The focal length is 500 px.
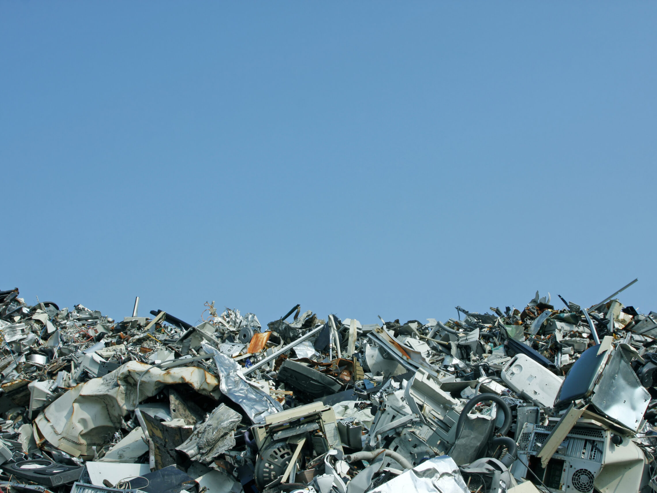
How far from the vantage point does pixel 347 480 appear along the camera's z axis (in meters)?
4.83

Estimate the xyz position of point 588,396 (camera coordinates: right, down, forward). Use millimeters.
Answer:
(2624, 1515, 5014)

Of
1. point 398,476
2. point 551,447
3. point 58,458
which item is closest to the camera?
point 398,476

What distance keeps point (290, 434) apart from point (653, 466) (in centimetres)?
373

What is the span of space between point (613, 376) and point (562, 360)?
177 inches

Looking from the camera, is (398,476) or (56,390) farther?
(56,390)

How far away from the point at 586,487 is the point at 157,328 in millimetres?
11617

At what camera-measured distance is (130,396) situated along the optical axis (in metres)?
7.44

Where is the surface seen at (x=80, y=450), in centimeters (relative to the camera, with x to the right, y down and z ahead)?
(-355, 293, 732)

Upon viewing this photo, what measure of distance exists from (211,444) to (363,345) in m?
5.86

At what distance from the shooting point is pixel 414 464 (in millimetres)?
5561

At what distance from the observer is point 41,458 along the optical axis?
23.2 ft

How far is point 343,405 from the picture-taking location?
725cm

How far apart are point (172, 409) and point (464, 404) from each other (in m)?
3.98

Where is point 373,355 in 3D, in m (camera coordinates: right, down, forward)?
(0.86, 2.06, 9.50)

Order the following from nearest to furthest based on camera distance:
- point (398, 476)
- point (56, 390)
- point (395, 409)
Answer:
1. point (398, 476)
2. point (395, 409)
3. point (56, 390)

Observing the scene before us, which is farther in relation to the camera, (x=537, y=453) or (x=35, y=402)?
(x=35, y=402)

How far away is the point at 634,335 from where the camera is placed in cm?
1044

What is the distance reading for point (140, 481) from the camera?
220 inches

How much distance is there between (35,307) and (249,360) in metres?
9.44

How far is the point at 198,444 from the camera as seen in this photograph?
5785mm

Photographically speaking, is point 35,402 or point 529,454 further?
point 35,402

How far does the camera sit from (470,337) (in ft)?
36.3
